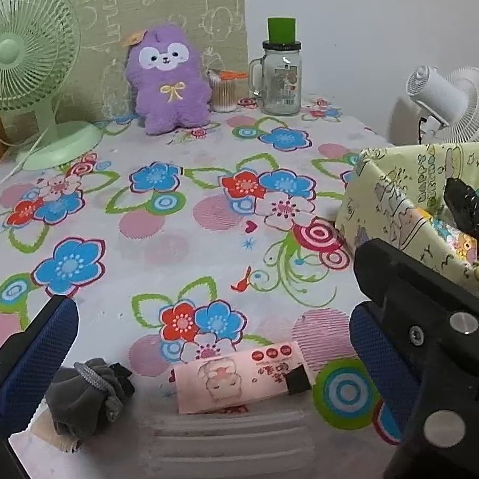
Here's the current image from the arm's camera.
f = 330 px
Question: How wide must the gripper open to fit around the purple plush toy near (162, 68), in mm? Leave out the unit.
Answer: 123

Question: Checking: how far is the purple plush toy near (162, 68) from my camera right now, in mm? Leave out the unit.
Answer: 543

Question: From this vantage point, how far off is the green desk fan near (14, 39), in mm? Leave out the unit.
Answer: 348

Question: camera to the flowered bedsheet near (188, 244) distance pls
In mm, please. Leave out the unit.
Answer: 333

